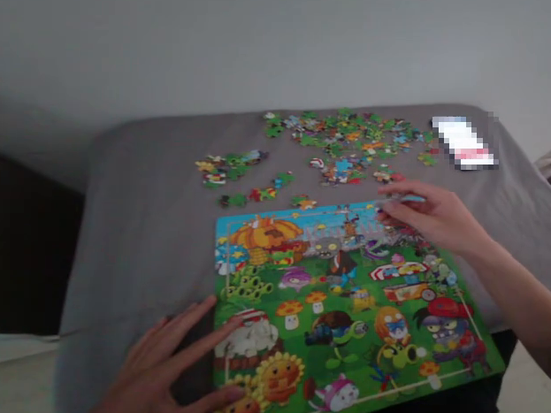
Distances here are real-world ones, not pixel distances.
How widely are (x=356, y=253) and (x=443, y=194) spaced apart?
0.161 meters

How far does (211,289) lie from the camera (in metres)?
0.364

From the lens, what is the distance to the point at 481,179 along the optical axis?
0.396 metres

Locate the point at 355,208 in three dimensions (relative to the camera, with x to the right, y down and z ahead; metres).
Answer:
(0.113, 0.004, 0.403)

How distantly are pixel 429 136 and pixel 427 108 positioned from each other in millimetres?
92

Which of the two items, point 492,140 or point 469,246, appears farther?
point 492,140

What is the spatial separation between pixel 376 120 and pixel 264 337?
46.4cm

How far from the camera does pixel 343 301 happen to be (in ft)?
1.101

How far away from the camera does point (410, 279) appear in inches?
13.23

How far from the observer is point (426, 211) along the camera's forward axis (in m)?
0.288

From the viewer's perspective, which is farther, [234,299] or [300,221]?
[300,221]

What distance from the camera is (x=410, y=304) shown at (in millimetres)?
319

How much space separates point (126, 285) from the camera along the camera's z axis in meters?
0.381

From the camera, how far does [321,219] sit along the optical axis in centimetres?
40.1

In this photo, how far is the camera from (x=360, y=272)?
1.150 ft

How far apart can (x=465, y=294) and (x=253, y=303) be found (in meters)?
0.255

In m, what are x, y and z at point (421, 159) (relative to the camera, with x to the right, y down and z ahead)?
(0.241, -0.106, 0.431)

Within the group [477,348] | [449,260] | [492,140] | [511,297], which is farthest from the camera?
[492,140]

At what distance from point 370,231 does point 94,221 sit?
1.096 feet

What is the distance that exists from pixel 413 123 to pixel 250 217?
36.5 cm

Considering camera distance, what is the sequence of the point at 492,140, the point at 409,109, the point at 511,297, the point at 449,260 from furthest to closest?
the point at 409,109, the point at 492,140, the point at 449,260, the point at 511,297

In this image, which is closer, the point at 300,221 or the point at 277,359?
the point at 277,359

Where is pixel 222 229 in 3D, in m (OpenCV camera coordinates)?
(-0.061, 0.038, 0.406)
